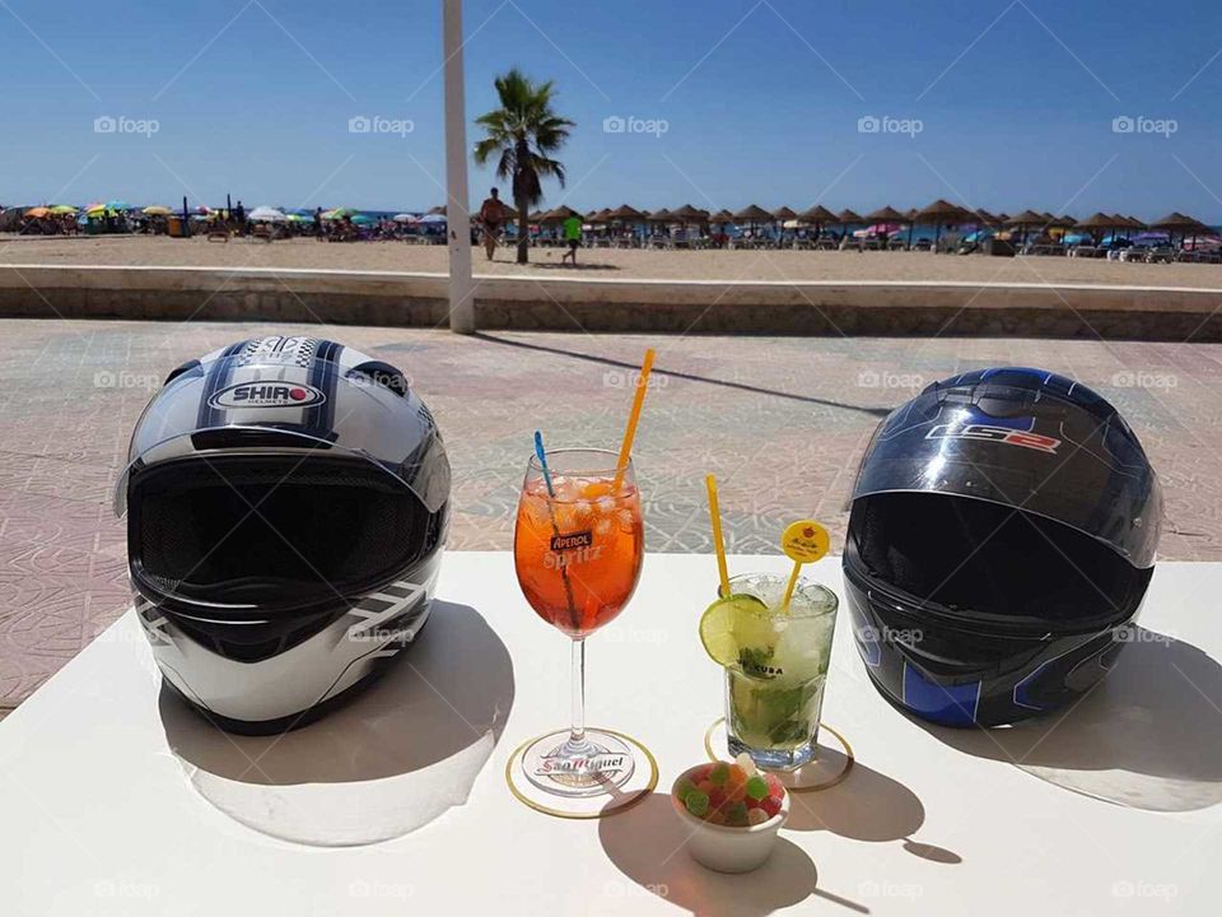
How long does the mojito glass at (779, 670) measure from end to end, in millimetres? Just the number.
=> 117
Give me the direct distance from the paper coaster at (591, 801) to the black and blue motorcycle helmet at (998, 547). In millimetres, please. Just the number.
=> 329
What's the real length of the paper coaster at (591, 801), longest dimension, in millimetres? Just the number.
=> 91
What's the range from the camera to the mojito glass at (779, 670), in millimetres? Just the number.
=> 763
How wide must the gripper open to fit around the black and blue motorcycle helmet at (998, 547), in millimetres? Just the number.
=> 252
Measure the width of the white motorcycle helmet at (283, 527) from the image. In millimetres, please. Just the number.
=> 278
what is distance between the yellow drinking straw at (633, 420) and the white motorcycle helmet at (283, 527)
In millimetres, please. Just the number.
=> 274
